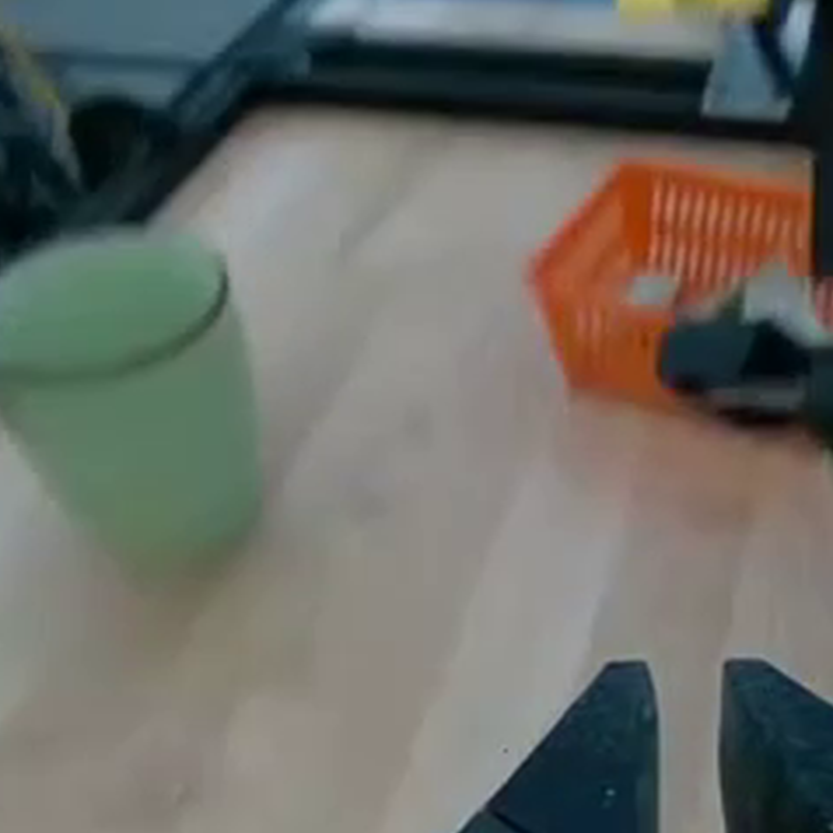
Starting from the middle of the photo, should the arm slide right or left to touch the orange bin @ 684,222?
A: left B: right
B

A puck slides from the orange bin @ 684,222 horizontally toward the left border of the image. Will it go over the image's central vertical line?
A: no B: yes
B

Suppose the image is mirrored across its vertical midline. Is the green cup then left or right of centre?
A: left B: right
B

If the arm reached for the image centre instead of the green cup, which way would it need to shift to reach the green cup, right or left?
A: left B: right
A

